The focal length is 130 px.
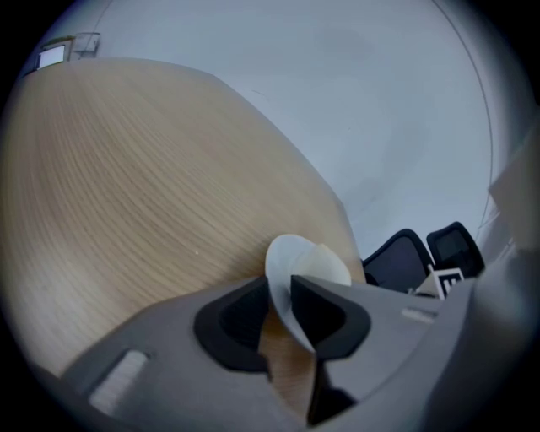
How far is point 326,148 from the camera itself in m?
0.540

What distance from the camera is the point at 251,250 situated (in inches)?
5.09

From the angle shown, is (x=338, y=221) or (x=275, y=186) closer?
(x=275, y=186)

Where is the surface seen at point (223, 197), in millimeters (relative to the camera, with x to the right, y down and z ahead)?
(-56, -20, 137)

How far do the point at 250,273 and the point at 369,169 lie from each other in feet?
2.405

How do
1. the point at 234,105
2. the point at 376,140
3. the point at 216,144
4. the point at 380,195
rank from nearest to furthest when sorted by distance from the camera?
the point at 216,144 → the point at 234,105 → the point at 376,140 → the point at 380,195

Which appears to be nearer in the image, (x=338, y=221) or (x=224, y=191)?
(x=224, y=191)

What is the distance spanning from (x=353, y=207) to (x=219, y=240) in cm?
80.5

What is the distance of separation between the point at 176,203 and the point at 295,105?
61.1 centimetres

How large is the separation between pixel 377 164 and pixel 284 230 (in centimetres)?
67.6

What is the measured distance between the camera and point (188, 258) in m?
0.084

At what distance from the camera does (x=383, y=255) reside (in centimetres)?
52.4

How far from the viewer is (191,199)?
0.109 metres

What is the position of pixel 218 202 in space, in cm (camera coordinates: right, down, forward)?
(-5.8, -1.4, 12.9)

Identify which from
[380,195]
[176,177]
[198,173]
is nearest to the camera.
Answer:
[176,177]

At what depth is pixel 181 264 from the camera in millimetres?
79

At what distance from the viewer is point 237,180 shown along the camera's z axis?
16.8cm

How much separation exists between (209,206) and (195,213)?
0.017 meters

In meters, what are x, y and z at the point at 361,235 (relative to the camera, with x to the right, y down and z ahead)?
(0.651, 0.153, 0.822)

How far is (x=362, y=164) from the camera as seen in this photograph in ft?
1.776

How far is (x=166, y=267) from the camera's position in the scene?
0.232 feet

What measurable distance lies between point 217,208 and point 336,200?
0.594m

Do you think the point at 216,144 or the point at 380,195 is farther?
the point at 380,195
